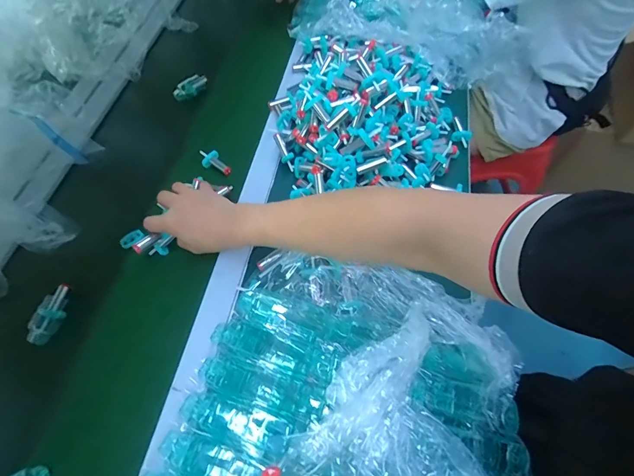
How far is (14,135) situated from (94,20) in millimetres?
349

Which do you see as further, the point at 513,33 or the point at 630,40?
the point at 630,40

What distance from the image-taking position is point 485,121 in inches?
31.03

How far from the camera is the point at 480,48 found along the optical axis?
583 millimetres

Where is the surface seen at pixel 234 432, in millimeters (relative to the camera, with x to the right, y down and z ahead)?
(-83, 196, 348)

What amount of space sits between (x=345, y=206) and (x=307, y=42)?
0.47 metres

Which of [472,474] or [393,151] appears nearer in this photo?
[472,474]

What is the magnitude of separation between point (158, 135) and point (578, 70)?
2.987ft

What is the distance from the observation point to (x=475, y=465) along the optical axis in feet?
1.05

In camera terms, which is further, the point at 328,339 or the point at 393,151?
the point at 393,151

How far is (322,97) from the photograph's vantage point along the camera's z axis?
1.623 feet

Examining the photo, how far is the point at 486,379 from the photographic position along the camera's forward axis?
0.37 meters

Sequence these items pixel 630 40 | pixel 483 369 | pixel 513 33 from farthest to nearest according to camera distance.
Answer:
1. pixel 630 40
2. pixel 513 33
3. pixel 483 369

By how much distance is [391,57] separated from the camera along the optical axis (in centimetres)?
54.5

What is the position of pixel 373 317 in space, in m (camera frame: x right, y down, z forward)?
(0.067, 0.094, 0.410)

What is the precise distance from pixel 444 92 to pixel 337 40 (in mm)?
218

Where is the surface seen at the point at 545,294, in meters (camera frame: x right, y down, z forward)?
(0.152, 0.037, 0.229)

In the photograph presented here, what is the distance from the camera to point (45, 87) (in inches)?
23.51

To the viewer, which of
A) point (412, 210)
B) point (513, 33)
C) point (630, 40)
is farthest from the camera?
point (630, 40)

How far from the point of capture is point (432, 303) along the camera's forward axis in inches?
15.86

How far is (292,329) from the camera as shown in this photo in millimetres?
404

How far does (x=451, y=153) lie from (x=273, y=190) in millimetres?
278

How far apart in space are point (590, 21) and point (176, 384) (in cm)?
85.0
